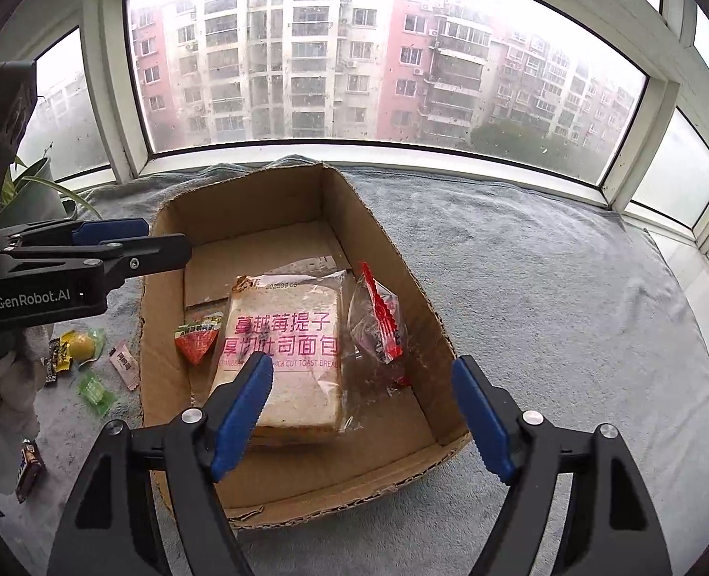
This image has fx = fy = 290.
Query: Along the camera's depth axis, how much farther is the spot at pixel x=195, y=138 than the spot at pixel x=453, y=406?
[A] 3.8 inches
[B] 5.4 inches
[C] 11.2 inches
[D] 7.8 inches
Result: D
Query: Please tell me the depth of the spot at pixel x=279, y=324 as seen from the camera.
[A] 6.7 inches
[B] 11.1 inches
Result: A
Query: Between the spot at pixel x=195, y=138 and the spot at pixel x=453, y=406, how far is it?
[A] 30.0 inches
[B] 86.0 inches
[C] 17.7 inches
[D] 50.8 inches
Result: C
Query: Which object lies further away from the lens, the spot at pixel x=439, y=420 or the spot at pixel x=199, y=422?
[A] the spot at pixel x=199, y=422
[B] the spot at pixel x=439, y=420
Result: B
